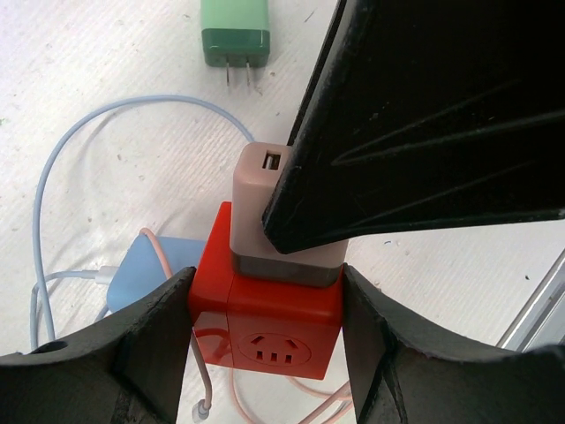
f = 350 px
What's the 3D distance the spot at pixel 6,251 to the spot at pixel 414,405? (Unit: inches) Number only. 9.8
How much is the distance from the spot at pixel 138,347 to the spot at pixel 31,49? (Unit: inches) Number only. 8.6
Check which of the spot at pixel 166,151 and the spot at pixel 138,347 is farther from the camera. spot at pixel 166,151
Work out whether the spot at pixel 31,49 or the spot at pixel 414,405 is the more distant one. spot at pixel 31,49
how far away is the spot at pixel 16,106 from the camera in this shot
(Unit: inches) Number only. 8.2
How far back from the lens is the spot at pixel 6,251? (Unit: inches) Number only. 8.3
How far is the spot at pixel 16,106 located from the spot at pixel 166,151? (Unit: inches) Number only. 3.6
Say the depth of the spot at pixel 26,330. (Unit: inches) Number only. 8.5
